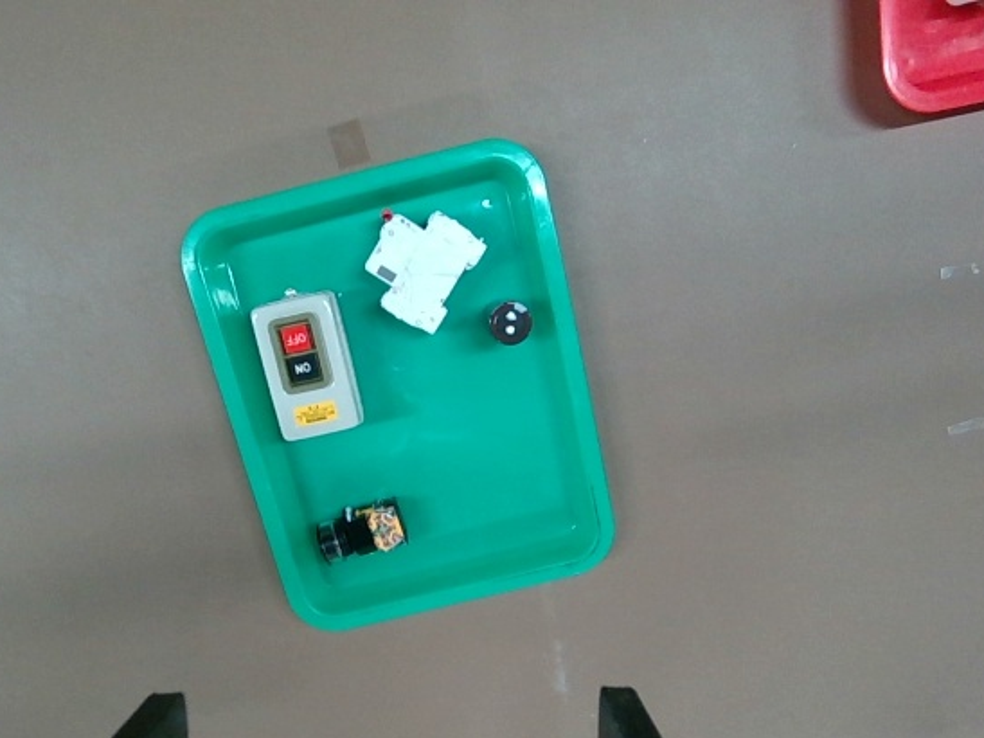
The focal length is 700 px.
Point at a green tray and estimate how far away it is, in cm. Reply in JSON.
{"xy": [477, 432], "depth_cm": 55.2}
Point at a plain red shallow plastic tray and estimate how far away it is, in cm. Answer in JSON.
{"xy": [945, 53], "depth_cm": 49.4}
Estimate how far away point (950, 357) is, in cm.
54.9
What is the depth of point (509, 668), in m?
0.602
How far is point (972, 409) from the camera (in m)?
0.559
